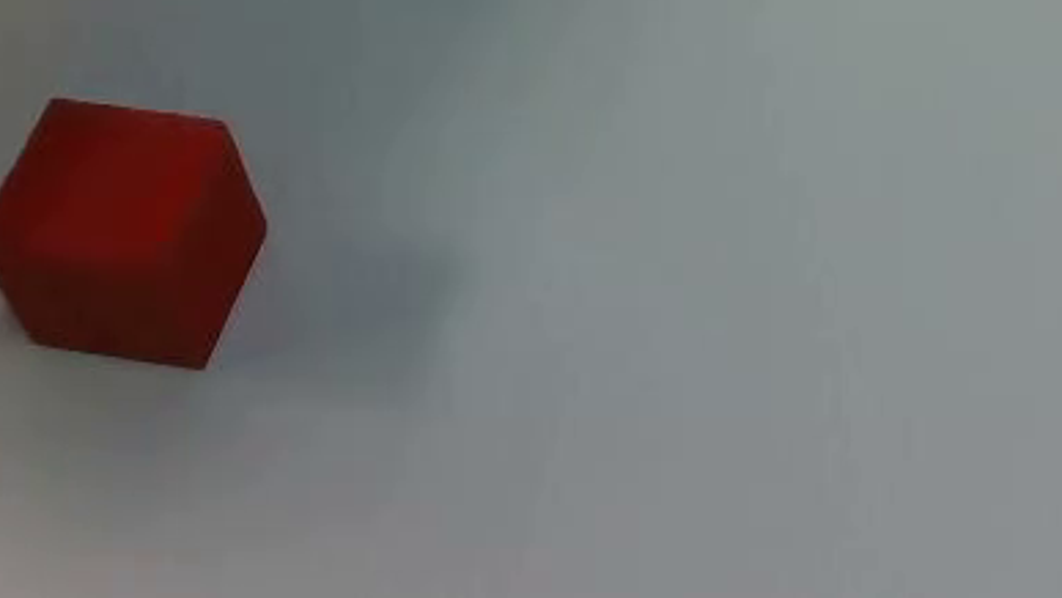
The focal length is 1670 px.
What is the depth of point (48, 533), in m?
0.42
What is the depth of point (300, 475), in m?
0.43
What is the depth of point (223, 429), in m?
0.44
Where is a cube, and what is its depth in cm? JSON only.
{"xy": [119, 237], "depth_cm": 41.9}
